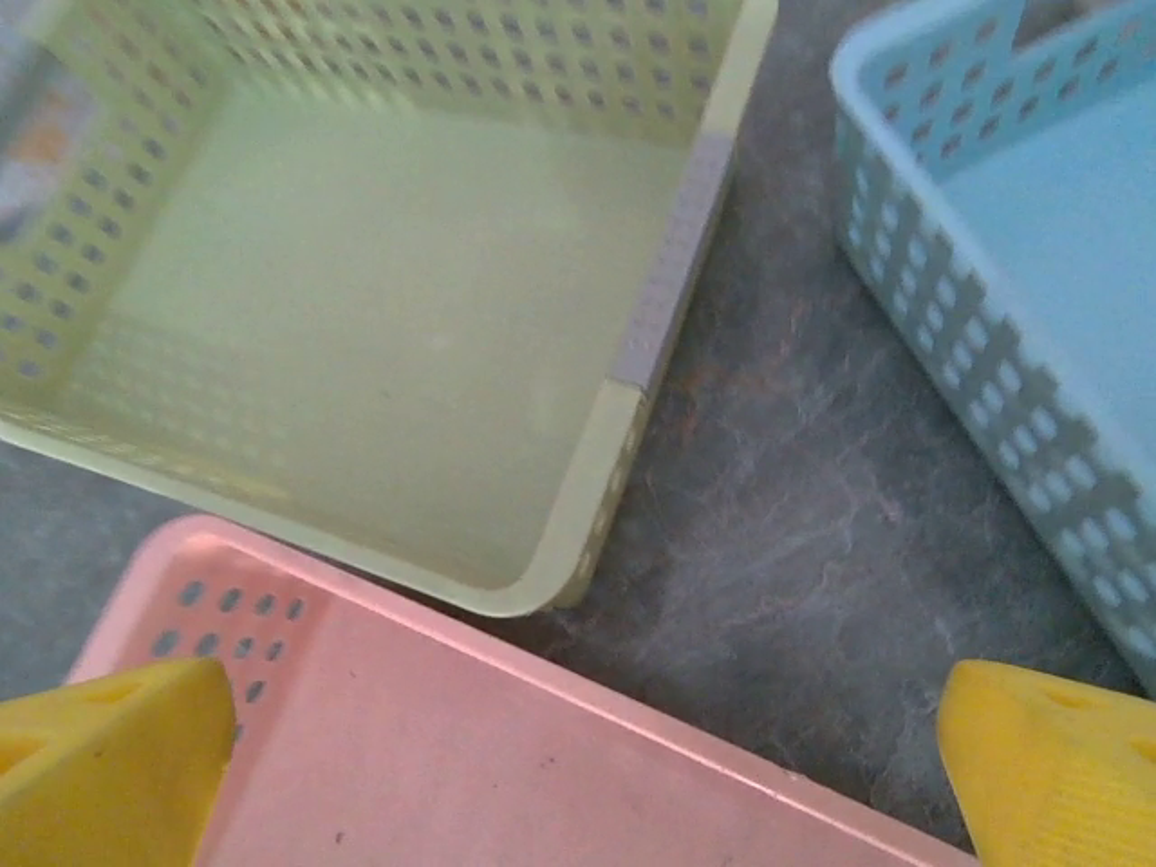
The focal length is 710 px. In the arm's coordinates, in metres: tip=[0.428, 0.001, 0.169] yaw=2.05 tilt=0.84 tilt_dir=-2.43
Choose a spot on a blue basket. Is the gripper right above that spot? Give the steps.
Blue basket: at (997, 158)
Going straight down, the gripper lands at: (699, 690)
Offset right in the image ≈ 0.122 m
Offset up in the image ≈ 0.188 m
Image right, in the arm's axes = (cos(yaw), sin(yaw)) = (cos(2.05), sin(2.05)) = (-0.461, 0.887)
Image up, in the arm's axes = (-sin(yaw), cos(yaw)) = (-0.887, -0.461)
Move = offset right × image right + offset up × image up = 0.122 × (-0.461, 0.887) + 0.188 × (-0.887, -0.461) = (-0.223, 0.022) m
Target = tip + move = (0.428, 0.001) + (-0.223, 0.022) = (0.205, 0.023) m
Distance to move = √((-0.223)² + 0.022²) = 0.224 m
Lined up (within 0.02 m)? 0.224 ≥ 0.02, so no
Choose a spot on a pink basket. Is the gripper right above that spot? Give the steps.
Pink basket: at (403, 739)
Going straight down, the gripper lands at: (699, 690)
Offset right in the image ≈ -0.102 m
Offset up in the image ≈ -0.016 m
Image right, in the arm's axes = (cos(yaw), sin(yaw)) = (cos(2.05), sin(2.05)) = (-0.461, 0.887)
Image up, in the arm's axes = (-sin(yaw), cos(yaw)) = (-0.887, -0.461)
Move = offset right × image right + offset up × image up = -0.102 × (-0.461, 0.887) + (-0.016) × (-0.887, -0.461) = (0.061, -0.083) m
Target = tip + move = (0.428, 0.001) + (0.061, -0.083) = (0.489, -0.082) m
Distance to move = √(0.061² + (-0.083)²) = 0.103 m
Lined up (within 0.02 m)? 0.103 ≥ 0.02, so no
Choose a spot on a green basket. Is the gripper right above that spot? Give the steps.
Green basket: at (351, 262)
Going straight down, the gripper lands at: (699, 690)
Offset right in the image ≈ -0.142 m
Offset up in the image ≈ 0.178 m
Image right, in the arm's axes = (cos(yaw), sin(yaw)) = (cos(2.05), sin(2.05)) = (-0.461, 0.887)
Image up, in the arm's axes = (-sin(yaw), cos(yaw)) = (-0.887, -0.461)
Move = offset right × image right + offset up × image up = -0.142 × (-0.461, 0.887) + 0.178 × (-0.887, -0.461) = (-0.092, -0.208) m
Target = tip + move = (0.428, 0.001) + (-0.092, -0.208) = (0.336, -0.207) m
Distance to move = √((-0.092)² + (-0.208)²) = 0.227 m
Lined up (within 0.02 m)? 0.227 ≥ 0.02, so no
